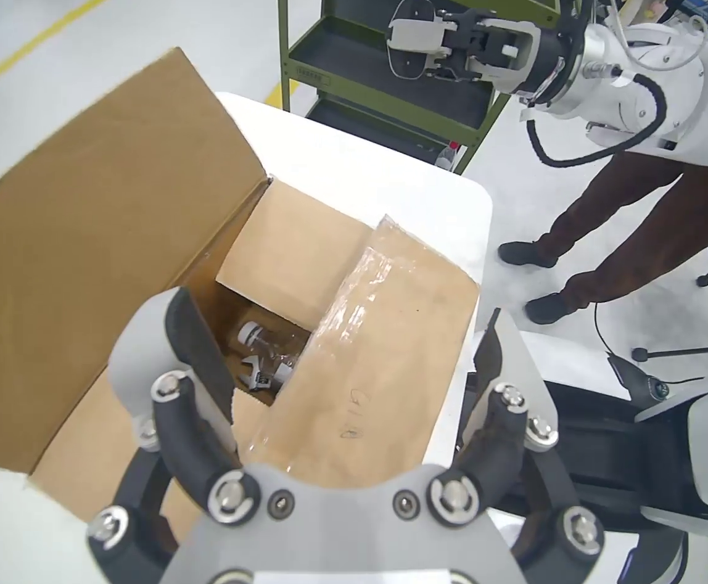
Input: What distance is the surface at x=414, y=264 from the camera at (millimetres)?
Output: about 277 millimetres
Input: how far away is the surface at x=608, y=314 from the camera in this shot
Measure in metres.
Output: about 1.270 metres
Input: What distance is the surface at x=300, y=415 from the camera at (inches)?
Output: about 8.4 inches
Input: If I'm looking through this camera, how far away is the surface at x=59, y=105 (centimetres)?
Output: about 125.8 centimetres
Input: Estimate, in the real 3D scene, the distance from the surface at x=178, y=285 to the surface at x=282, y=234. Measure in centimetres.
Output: about 10.3 centimetres
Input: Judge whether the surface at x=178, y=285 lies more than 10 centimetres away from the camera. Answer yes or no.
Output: yes
